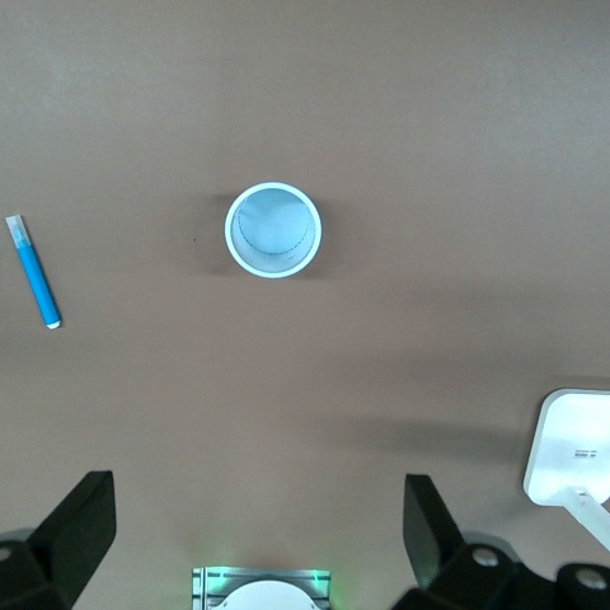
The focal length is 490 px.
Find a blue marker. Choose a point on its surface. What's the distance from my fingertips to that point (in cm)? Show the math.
Where the fingertips would meet: at (265, 486), depth ≈ 16.4 cm
Blue marker: at (34, 272), depth ≈ 55.3 cm
Forward = object depth − fingertip depth = 55.3 − 16.4 = 38.9 cm
Right of the fingertips ≈ -28.7 cm
Down from the fingertips ≈ -9.9 cm
Straight-line distance = √(forward² + right² + down²) = √(38.9² + (-28.7)² + (-9.9)²) = 49.3 cm
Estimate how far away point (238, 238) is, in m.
0.511
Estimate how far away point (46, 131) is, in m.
0.520
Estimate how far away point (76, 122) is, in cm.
51.9
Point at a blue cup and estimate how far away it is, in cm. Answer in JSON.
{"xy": [273, 228], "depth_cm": 55.6}
